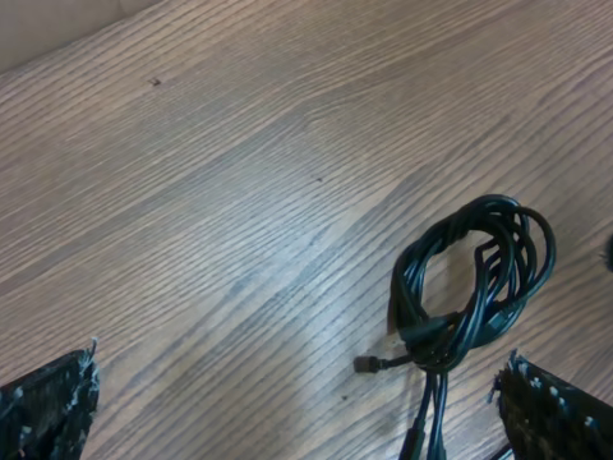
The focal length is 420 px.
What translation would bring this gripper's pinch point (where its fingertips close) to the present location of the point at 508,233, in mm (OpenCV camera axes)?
(120, -32, 147)

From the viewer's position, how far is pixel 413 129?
0.352 metres

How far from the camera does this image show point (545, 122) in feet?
1.185

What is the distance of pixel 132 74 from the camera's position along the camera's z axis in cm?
35.0

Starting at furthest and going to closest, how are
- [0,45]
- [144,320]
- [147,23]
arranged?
[147,23], [0,45], [144,320]

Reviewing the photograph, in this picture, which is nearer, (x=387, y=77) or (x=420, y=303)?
(x=420, y=303)

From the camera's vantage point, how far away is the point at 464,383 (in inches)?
11.86

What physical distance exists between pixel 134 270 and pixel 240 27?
0.752ft

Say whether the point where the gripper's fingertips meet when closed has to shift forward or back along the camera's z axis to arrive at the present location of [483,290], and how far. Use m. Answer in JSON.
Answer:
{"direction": "forward", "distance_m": 0.124}

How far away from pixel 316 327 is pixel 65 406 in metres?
0.233

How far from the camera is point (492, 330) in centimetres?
22.1

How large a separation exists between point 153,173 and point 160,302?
4.02 inches

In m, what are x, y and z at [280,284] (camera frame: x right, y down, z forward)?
(-0.020, 0.041, 0.312)

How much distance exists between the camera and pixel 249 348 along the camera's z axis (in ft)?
0.982

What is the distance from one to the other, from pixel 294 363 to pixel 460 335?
0.126 m

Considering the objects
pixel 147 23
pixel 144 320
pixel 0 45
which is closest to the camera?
pixel 144 320

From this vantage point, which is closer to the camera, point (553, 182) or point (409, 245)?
point (409, 245)

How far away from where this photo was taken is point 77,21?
34.3 centimetres

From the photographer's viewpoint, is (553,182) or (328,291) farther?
(553,182)

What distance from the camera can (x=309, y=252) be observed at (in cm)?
32.0

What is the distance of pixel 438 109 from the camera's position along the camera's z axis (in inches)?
14.12

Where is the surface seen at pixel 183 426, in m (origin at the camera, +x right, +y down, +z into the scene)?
(-0.085, 0.135, 0.284)

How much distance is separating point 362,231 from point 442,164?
0.299 ft

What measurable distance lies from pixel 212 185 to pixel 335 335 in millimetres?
149

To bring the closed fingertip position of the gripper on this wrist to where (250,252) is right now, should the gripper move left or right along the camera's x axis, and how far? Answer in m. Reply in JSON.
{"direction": "left", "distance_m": 0.041}

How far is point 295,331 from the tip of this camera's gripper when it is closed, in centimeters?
21.3

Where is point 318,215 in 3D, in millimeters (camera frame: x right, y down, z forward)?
(9, -12, 328)
